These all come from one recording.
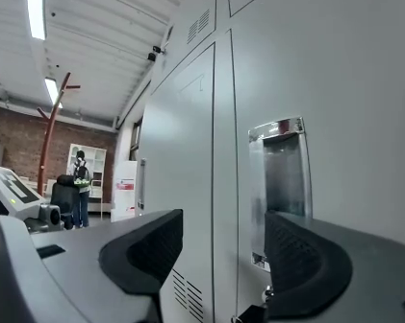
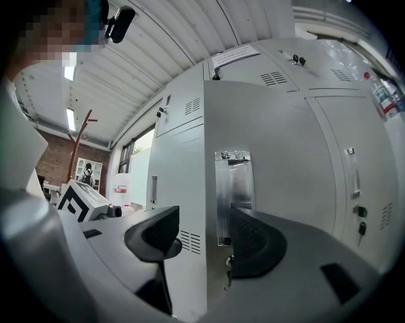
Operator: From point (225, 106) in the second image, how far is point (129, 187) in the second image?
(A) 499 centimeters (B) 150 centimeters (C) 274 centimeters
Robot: B
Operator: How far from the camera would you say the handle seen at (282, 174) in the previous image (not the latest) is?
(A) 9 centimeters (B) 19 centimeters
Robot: A
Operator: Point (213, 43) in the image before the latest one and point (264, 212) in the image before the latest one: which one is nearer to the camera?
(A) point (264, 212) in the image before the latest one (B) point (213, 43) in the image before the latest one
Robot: A
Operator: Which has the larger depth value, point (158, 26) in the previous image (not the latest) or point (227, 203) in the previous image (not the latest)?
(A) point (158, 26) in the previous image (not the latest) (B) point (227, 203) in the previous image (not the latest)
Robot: A
